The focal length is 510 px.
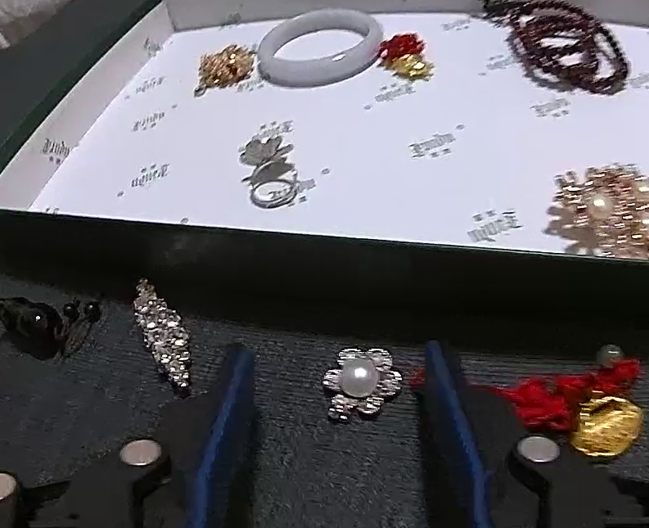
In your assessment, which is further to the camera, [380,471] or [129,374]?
[129,374]

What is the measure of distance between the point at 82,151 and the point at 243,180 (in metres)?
0.110

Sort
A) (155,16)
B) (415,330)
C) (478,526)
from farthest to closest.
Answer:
(155,16) → (415,330) → (478,526)

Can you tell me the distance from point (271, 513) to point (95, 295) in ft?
0.356

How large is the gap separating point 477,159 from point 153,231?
12.1cm

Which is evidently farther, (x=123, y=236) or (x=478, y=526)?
(x=123, y=236)

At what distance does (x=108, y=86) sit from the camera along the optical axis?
269 millimetres

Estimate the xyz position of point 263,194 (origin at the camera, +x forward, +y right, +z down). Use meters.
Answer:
(0.195, -0.024, -0.027)

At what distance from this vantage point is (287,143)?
0.211 metres

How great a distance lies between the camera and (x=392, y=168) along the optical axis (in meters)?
0.190

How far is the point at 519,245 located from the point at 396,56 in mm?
123

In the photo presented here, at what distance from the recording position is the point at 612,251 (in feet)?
0.467

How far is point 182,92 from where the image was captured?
10.23 inches

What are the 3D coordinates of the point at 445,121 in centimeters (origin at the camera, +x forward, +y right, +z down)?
(20.1, 5.1, -6.0)

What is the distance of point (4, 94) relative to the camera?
1.095 feet

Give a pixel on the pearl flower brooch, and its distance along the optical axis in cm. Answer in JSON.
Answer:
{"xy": [362, 383], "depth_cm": 13.5}

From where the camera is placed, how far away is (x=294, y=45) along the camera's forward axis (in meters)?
0.267

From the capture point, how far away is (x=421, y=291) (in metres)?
0.136
